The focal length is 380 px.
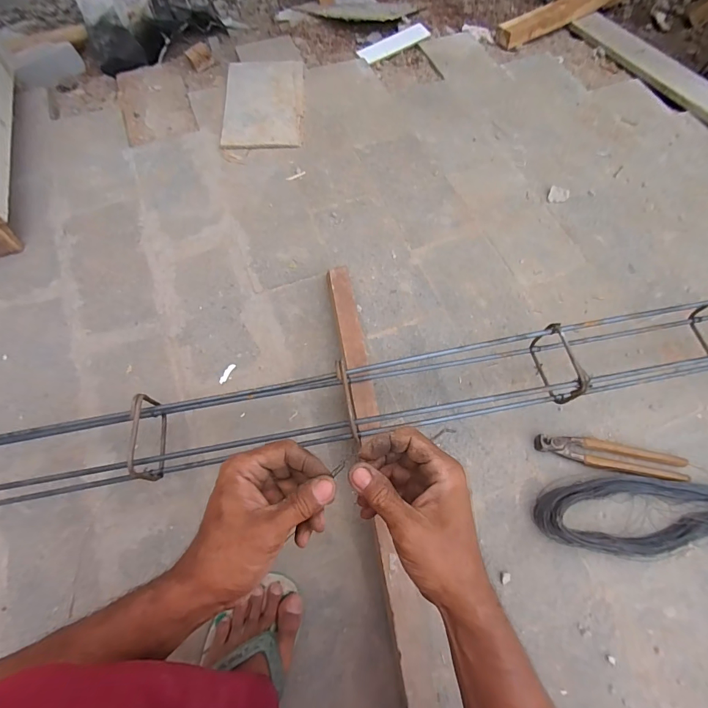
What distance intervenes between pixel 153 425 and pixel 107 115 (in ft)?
2.487

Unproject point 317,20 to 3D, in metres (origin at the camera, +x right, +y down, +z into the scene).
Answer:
(-0.105, -0.950, 1.075)

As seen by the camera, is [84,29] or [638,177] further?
[84,29]

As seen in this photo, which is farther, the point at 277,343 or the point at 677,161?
the point at 677,161

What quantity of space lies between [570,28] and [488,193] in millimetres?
736

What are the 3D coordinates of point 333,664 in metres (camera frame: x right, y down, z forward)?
(-0.025, 0.387, 0.470)

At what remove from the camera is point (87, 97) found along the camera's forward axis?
931 mm

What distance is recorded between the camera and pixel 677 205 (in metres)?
0.766

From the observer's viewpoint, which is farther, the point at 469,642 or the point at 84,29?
the point at 84,29

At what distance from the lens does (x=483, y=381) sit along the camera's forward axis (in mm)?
618

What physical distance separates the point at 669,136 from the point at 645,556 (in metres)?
0.889

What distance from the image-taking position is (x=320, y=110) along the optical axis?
0.853 metres

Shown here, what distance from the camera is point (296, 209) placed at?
0.750 metres

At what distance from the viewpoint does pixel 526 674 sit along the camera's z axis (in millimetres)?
271

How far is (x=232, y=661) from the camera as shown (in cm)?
43.5

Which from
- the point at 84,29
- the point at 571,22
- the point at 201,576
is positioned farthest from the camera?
the point at 84,29

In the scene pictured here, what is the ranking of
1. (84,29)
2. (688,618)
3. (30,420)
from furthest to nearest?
(84,29), (30,420), (688,618)

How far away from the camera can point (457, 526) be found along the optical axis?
283 mm

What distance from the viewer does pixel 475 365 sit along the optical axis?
627 mm

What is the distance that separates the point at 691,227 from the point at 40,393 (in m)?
1.205

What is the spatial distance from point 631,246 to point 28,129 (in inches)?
50.49

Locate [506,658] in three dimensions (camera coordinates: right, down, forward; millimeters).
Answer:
(108, 216, 268)

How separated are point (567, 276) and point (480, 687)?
0.644 m
